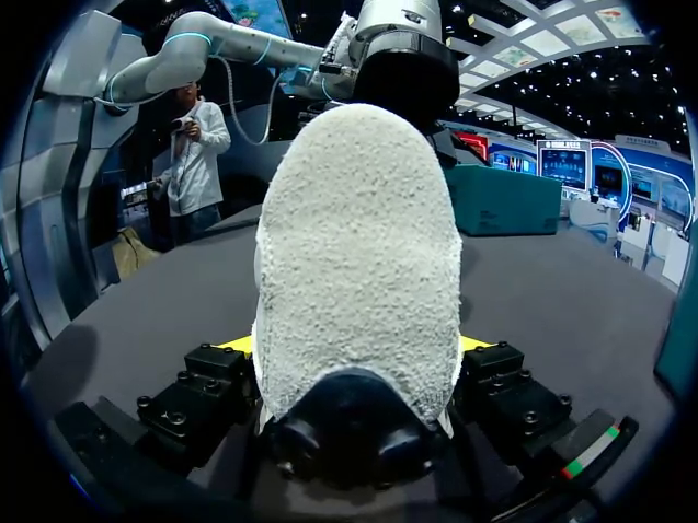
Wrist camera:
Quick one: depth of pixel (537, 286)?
Around 0.210 m.
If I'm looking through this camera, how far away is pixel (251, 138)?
2.224 m or so.
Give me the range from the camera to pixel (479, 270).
Its depth is about 0.263 m.
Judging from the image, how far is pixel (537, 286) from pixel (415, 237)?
Around 0.257 m, point to point.
